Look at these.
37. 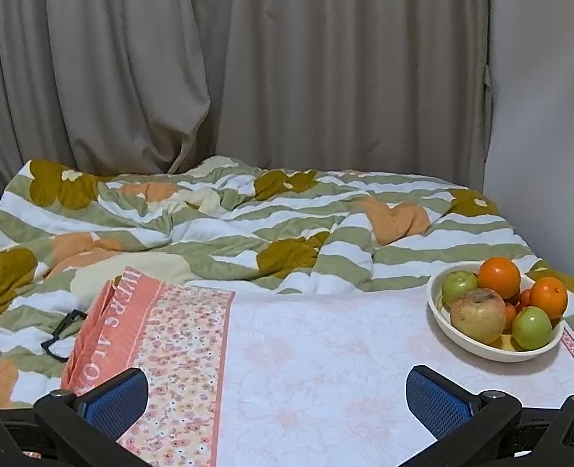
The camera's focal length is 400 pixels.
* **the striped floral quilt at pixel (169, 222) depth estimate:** 4 feet
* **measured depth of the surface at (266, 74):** 5 feet
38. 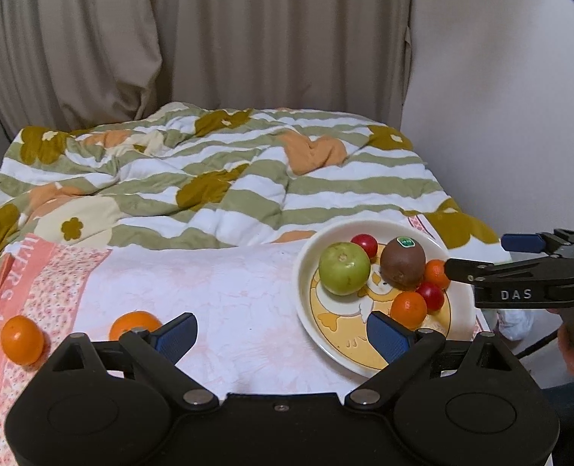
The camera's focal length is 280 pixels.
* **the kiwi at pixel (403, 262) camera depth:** 1 foot
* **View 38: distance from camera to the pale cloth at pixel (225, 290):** 1 foot
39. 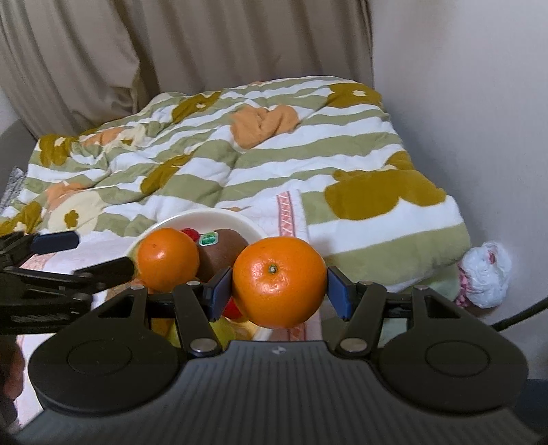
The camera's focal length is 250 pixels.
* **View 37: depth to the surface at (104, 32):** 4 feet
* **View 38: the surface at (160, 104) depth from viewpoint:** 4 feet
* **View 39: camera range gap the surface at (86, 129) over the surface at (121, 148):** 1 foot
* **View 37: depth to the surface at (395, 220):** 4 feet
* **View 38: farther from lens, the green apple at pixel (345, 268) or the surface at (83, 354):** The green apple at pixel (345, 268)
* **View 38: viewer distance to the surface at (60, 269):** 1 foot
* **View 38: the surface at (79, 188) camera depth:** 2 feet
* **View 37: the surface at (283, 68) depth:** 5 feet
